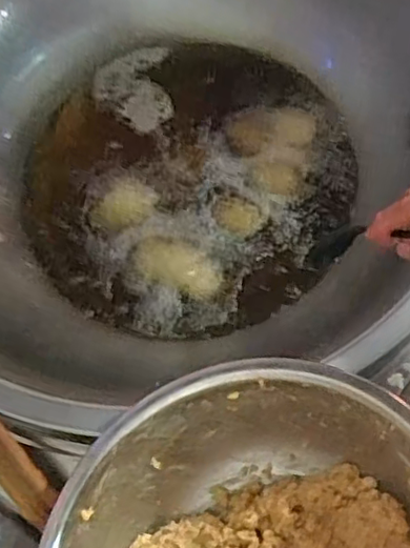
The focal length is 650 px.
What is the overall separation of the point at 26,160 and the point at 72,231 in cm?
11.7

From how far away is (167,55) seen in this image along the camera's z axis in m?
1.048

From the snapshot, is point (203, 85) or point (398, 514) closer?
point (398, 514)

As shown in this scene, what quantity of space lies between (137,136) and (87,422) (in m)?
0.490

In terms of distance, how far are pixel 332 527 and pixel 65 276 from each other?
516mm

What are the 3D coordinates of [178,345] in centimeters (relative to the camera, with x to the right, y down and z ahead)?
(-3.2, 9.5, 85.0)

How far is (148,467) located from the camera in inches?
24.22

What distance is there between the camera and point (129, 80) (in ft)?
3.415

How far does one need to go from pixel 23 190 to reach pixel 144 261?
7.56 inches

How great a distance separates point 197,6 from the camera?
1025mm

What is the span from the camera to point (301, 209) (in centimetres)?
91.6

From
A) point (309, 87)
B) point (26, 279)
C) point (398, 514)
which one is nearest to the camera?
point (398, 514)

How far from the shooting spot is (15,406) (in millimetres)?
670

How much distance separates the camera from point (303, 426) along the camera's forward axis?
0.614 m

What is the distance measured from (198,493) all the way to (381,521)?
0.627 ft

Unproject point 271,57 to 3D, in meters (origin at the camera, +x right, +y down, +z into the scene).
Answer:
(0.103, -0.309, 1.003)

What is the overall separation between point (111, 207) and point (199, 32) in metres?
0.300

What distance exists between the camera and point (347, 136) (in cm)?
92.9

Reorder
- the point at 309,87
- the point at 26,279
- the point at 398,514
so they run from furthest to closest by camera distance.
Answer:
the point at 309,87
the point at 26,279
the point at 398,514

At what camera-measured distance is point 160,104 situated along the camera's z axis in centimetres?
102.4

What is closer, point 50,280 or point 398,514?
point 398,514

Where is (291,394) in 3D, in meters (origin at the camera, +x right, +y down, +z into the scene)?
(0.079, 0.111, 0.582)
